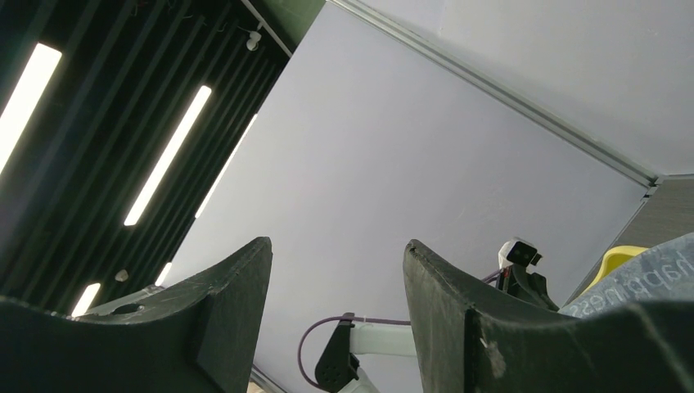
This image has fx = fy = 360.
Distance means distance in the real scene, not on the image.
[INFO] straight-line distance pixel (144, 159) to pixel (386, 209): 2031 millimetres
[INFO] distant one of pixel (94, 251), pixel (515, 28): pixel (94, 251)
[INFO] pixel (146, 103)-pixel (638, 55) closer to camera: pixel (638, 55)
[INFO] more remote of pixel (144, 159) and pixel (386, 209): pixel (144, 159)
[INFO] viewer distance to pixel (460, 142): 916 millimetres
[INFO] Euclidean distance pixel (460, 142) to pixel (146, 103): 1960 millimetres
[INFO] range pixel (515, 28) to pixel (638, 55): 203 millimetres
